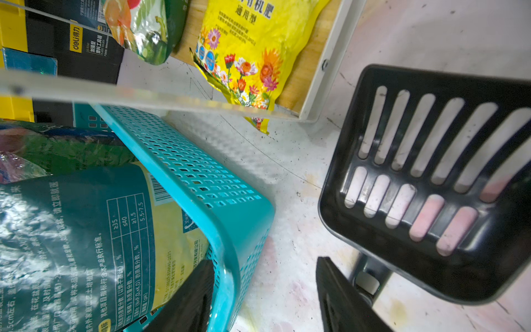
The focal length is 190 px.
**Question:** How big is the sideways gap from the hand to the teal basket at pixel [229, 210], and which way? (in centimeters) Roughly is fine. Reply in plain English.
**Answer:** To line the gripper up with the teal basket at pixel [229, 210], it needs to move 3 cm left.

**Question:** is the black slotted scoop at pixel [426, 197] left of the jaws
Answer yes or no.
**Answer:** no

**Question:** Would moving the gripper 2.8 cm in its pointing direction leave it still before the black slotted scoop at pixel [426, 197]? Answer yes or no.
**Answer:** yes

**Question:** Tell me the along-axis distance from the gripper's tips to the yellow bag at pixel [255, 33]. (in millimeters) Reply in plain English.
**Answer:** In the pointing direction, the distance still to close between the jaws and the yellow bag at pixel [255, 33] is 91 mm.

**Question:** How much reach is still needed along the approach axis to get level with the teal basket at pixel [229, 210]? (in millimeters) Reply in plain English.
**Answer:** Along the gripper's pointing direction, the teal basket at pixel [229, 210] lies ahead of the fingertips by 51 mm.

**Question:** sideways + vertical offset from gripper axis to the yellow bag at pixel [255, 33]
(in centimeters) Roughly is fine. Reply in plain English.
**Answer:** The alignment correction needed for the yellow bag at pixel [255, 33] in gripper coordinates is 1 cm left and 11 cm up.

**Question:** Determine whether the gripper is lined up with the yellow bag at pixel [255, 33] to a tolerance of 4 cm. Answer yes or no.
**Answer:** no

